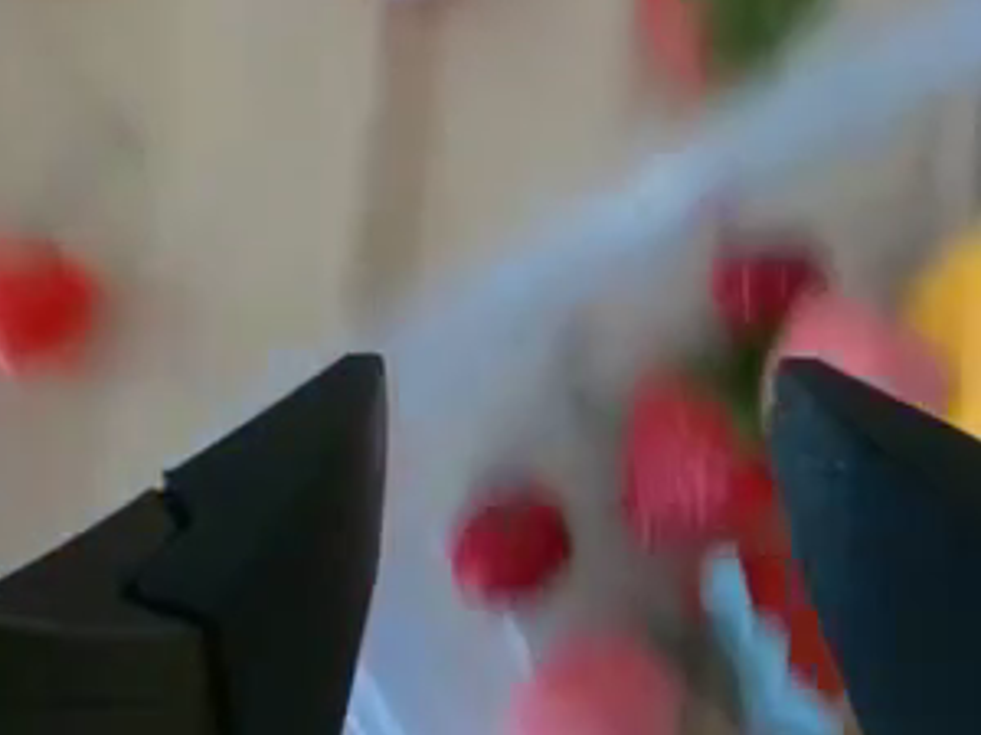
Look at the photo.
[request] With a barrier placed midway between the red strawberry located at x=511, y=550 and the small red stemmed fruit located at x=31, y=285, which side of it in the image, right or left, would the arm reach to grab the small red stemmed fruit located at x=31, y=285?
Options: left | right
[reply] left
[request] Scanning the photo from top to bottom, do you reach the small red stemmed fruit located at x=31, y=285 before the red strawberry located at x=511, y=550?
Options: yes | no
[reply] yes
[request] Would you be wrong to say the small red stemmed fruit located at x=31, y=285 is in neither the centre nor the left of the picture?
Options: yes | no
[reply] yes
